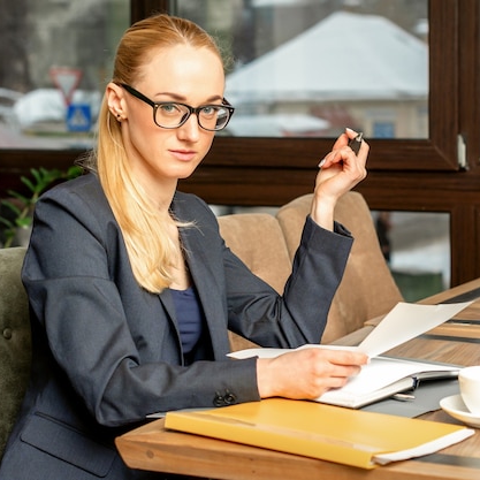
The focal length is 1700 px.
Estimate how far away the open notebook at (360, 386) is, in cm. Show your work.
Endpoints: (229, 356), (471, 302)
Actual size: about 38.2 cm
Apparent size = sqrt((471 - 229)^2 + (356 - 302)^2) = 248 px
Depth = focal length * actual size / apparent size = 1700 * 38.2 / 248 = 261.9 cm
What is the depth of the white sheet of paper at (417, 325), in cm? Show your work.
Endpoints: (364, 353), (469, 301)
Actual size: about 18.4 cm
Apparent size = sqrt((469 - 364)^2 + (353 - 301)^2) = 117 px
Depth = focal length * actual size / apparent size = 1700 * 18.4 / 117 = 267.4 cm
